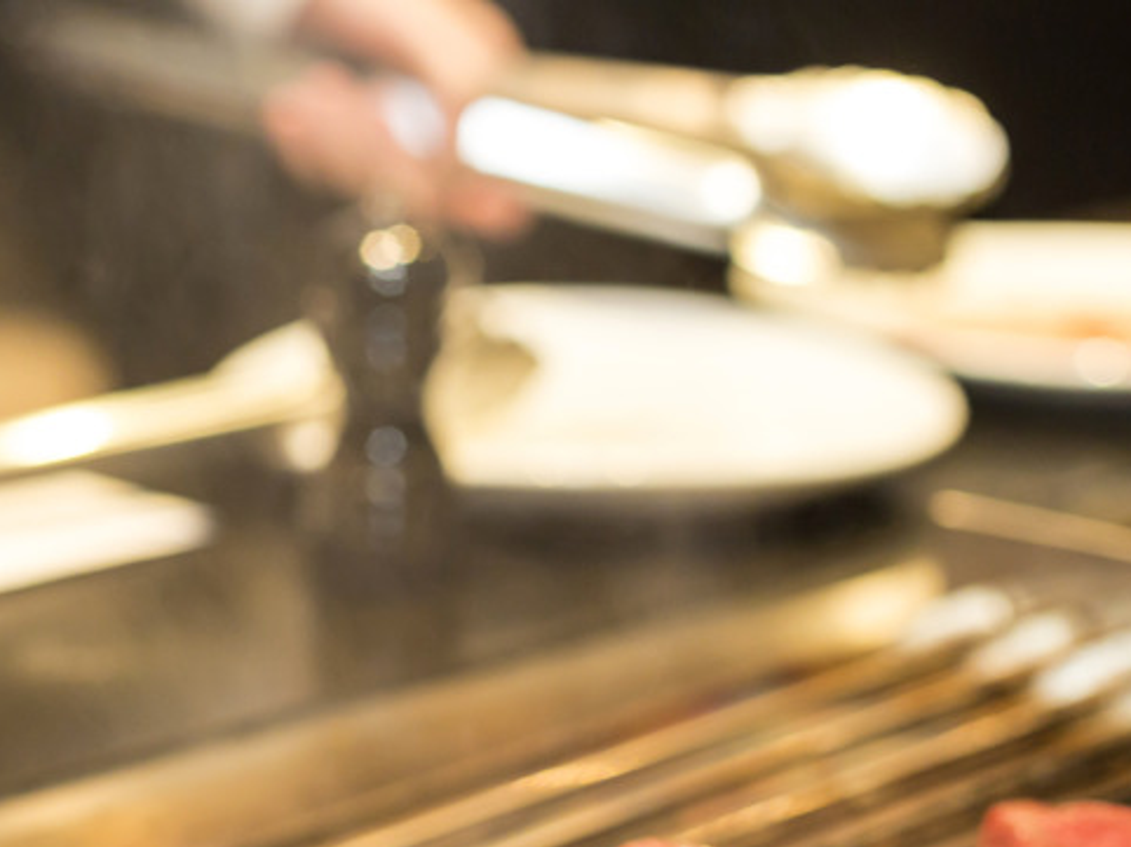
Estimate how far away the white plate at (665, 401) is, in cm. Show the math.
Edges: (426, 406), (970, 406)
Actual span: about 17.9 cm
Apparent span = 970 - 426 = 544 px
Focal length: about 4720 px
Distance = focal length * actual span / apparent span = 4720 * 17.9 / 544 = 155.3 cm
